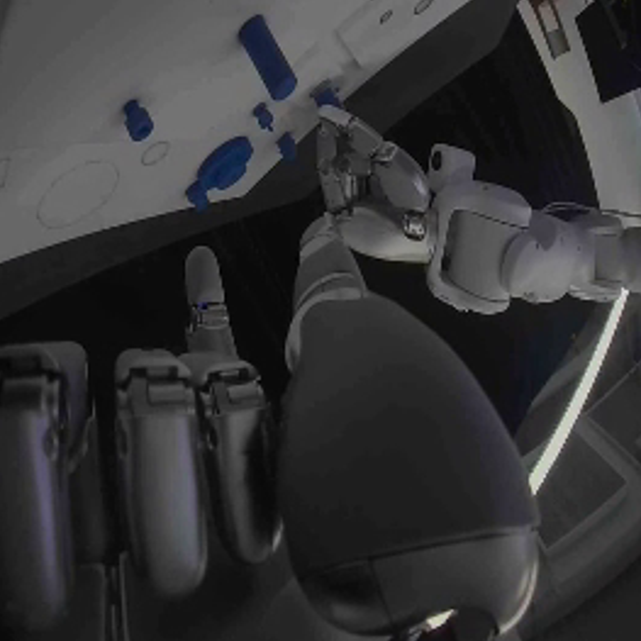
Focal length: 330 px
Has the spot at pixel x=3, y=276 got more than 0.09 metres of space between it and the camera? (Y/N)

Y

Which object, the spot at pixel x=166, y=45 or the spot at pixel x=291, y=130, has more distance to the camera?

The spot at pixel x=291, y=130

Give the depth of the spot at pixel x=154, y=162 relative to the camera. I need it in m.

Roughly 0.224 metres

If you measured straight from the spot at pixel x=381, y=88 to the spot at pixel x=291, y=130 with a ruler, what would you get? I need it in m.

Roughly 0.178 metres

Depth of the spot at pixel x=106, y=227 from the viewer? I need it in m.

Roughly 0.250 metres

